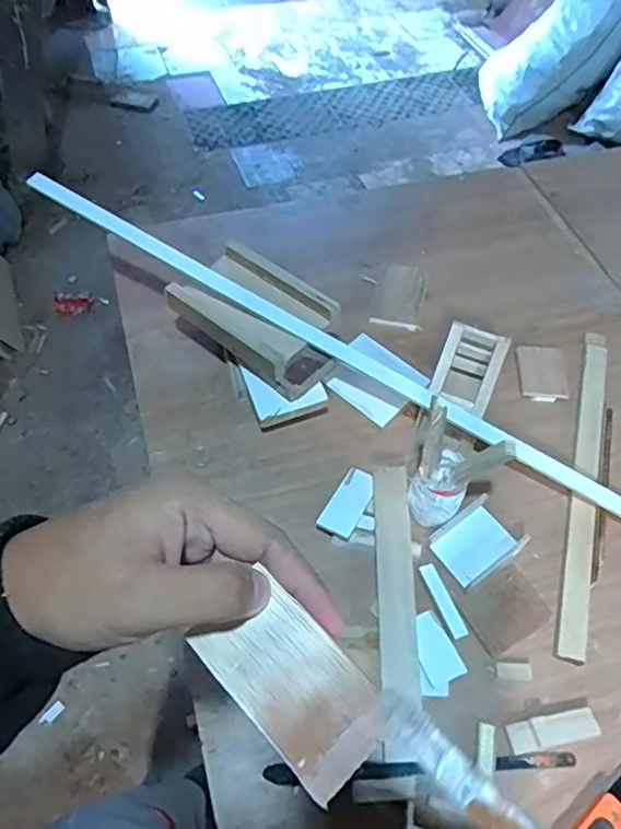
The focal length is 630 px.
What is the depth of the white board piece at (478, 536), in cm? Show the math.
Edges: (464, 589), (528, 538)
Actual size ≈ 9.9 cm
Size in pixels = √((528 - 464)² + (589 - 538)²) = 82 px
Distance = focal length · actual size / size in pixels = 630 · 9.9 / 82 = 76.1 cm
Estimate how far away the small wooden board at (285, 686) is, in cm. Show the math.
Edges: (192, 637), (334, 797)
Actual size ≈ 8.3 cm
Size in pixels = √((334 - 192)² + (797 - 637)²) = 214 px
Distance = focal length · actual size / size in pixels = 630 · 8.3 / 214 = 24.4 cm
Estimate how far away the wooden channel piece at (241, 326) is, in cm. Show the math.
Edges: (173, 283), (314, 386)
Actual size ≈ 23.7 cm
Size in pixels = √((314 - 173)² + (386 - 283)²) = 175 px
Distance = focal length · actual size / size in pixels = 630 · 23.7 / 175 = 85.3 cm
